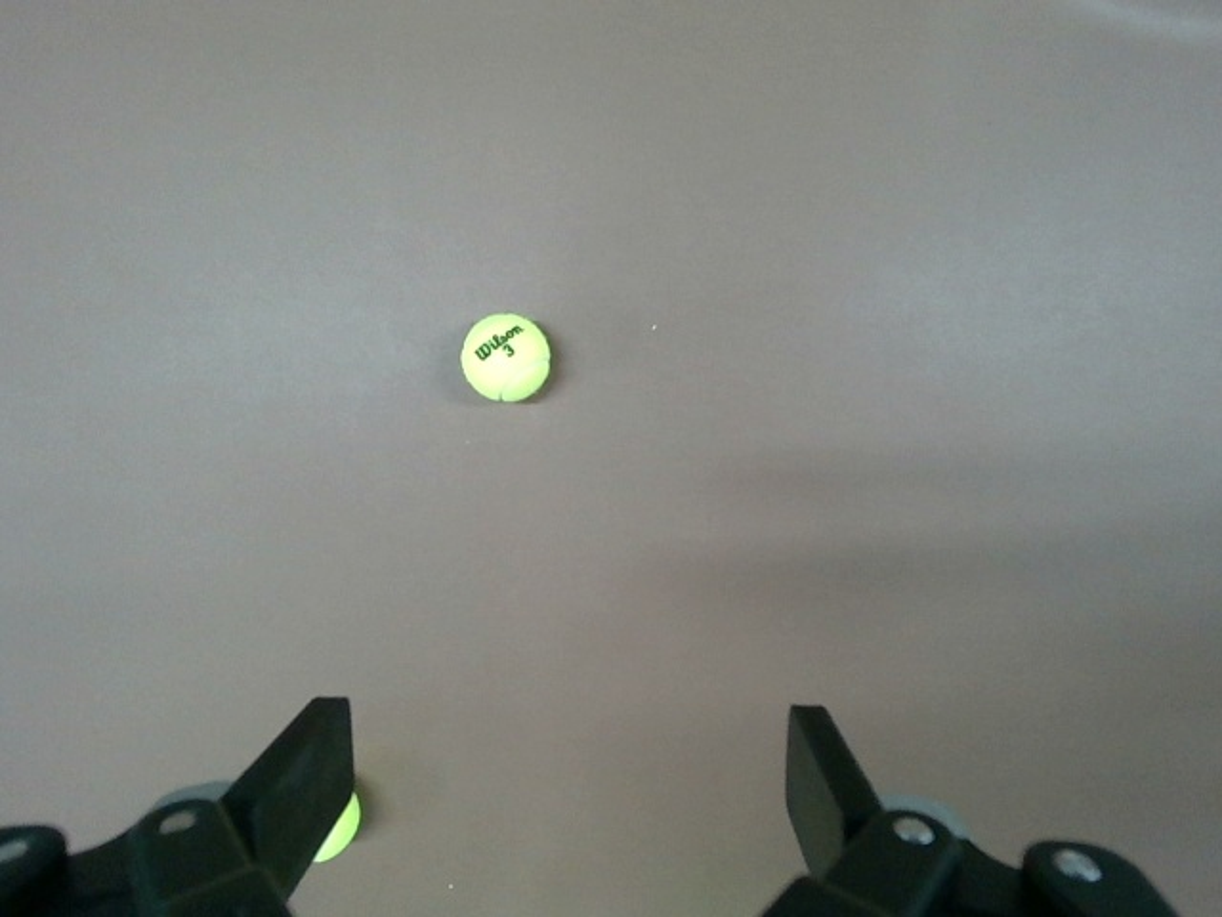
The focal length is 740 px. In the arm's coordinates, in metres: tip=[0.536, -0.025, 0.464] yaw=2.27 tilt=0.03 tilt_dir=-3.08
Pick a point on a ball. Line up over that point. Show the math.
Ball: pixel (506, 354)
Spot straight below the gripper: (597, 504)
Error right in the image ≈ -0.064 m
Error up in the image ≈ 0.122 m
Image right, in the arm's axes = (cos(yaw), sin(yaw)) = (cos(2.27), sin(2.27)) = (-0.644, 0.765)
Image up, in the arm's axes = (-sin(yaw), cos(yaw)) = (-0.765, -0.644)
Move = error right * image right + error up * image up = -0.064 * (-0.644, 0.765) + 0.122 * (-0.765, -0.644) = (-0.052, -0.128) m
Goal = tip + move = (0.536, -0.025) + (-0.052, -0.128) = (0.484, -0.153) m
Distance to move = sqrt((-0.052)^2 + (-0.128)^2) = 0.138 m
Lined up before moving (within 0.02 m)? 0.138 >= 0.02, so no
